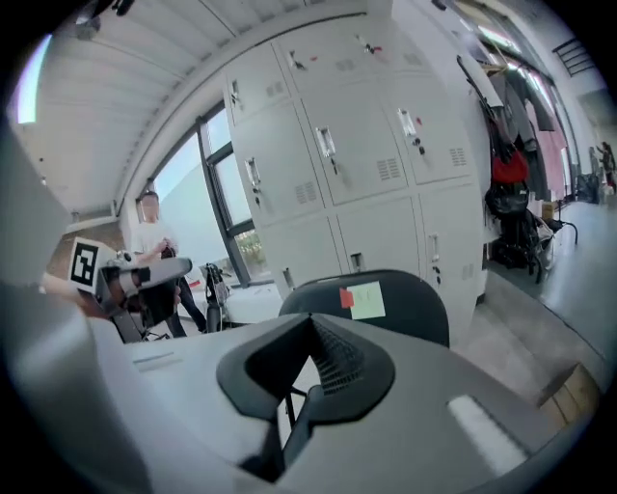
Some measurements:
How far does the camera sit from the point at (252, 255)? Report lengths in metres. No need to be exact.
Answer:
1.57 m
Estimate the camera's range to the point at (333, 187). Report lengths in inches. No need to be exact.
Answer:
18 in
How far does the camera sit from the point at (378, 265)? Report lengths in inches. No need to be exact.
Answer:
19 in
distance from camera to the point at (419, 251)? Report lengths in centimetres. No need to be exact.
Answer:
45 cm
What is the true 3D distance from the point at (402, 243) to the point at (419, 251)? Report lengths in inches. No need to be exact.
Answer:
3 in
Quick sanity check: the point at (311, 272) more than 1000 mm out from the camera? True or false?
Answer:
False
